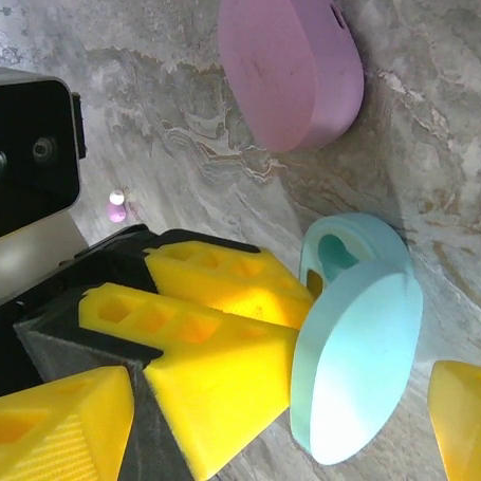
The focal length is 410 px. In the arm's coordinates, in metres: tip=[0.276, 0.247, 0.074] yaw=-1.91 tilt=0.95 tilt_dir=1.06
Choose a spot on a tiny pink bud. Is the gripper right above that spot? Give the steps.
Tiny pink bud: pixel (116, 208)
Where the gripper would land: (374, 337)
Gap right in the image ≈ -0.303 m
Gap up in the image ≈ -0.027 m (measured parallel to the ground, though from here the point appears above the landing spot)
Image right, in the arm's axes = (cos(yaw), sin(yaw)) = (cos(-1.91), sin(-1.91)) = (-0.333, -0.943)
Image up, in the arm's axes = (-sin(yaw), cos(yaw)) = (0.943, -0.333)
Move = gap right × image right + gap up × image up = -0.303 × (-0.333, -0.943) + (-0.027) × (0.943, -0.333) = (0.075, 0.295) m
New position = tip + move = (0.276, 0.247) + (0.075, 0.295) = (0.351, 0.542) m
Length of the move = √(0.075² + 0.295²) = 0.304 m
Lined up (within 0.02 m)? 0.304 ≥ 0.02, so no
